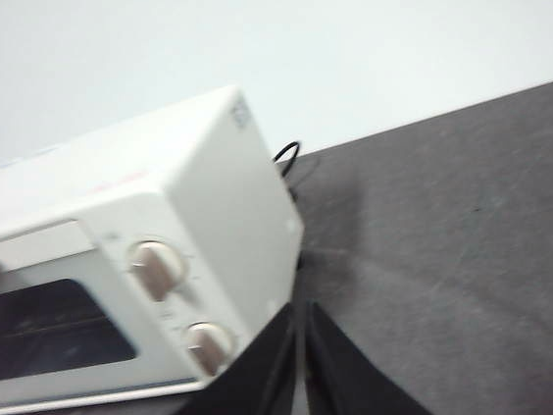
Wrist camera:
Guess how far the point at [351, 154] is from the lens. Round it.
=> about 69 centimetres
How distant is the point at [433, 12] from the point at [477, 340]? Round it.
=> about 47 centimetres
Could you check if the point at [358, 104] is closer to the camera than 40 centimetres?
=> no
